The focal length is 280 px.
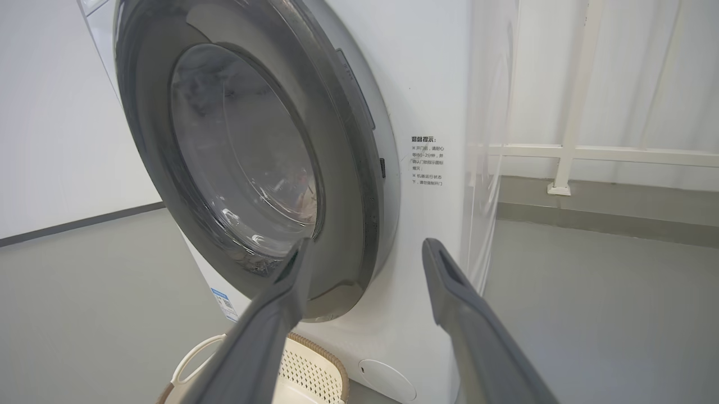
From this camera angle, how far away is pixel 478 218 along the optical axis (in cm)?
33.9

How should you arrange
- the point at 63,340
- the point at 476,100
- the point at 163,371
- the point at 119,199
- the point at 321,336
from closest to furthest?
the point at 476,100
the point at 321,336
the point at 163,371
the point at 63,340
the point at 119,199

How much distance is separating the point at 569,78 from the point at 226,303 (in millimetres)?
1137

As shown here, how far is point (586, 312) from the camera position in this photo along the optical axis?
601 millimetres

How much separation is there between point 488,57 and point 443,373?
37.7 cm

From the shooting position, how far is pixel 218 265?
1.546 feet

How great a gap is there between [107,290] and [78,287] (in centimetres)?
15.7

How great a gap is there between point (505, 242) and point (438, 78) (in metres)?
0.80

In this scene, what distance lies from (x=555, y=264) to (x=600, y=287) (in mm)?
115

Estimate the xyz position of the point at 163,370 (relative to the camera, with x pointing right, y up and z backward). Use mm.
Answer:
(-449, -392, -611)

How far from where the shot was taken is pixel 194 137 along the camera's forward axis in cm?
43.4

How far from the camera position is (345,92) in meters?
0.21

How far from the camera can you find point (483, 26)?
20.9 cm

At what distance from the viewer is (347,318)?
1.364 feet

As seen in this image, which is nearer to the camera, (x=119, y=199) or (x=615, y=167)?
(x=615, y=167)

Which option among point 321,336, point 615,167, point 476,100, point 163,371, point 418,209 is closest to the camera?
point 476,100

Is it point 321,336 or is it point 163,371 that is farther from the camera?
point 163,371

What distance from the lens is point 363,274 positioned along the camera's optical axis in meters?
0.29

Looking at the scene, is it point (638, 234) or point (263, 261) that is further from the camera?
point (638, 234)

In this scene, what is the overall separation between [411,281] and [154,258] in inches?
45.54

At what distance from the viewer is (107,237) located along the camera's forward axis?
128.1 centimetres

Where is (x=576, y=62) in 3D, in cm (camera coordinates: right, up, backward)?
(62.9, 40.1, -76.8)

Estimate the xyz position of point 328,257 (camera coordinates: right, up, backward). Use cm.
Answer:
(-3.3, -6.4, -30.7)
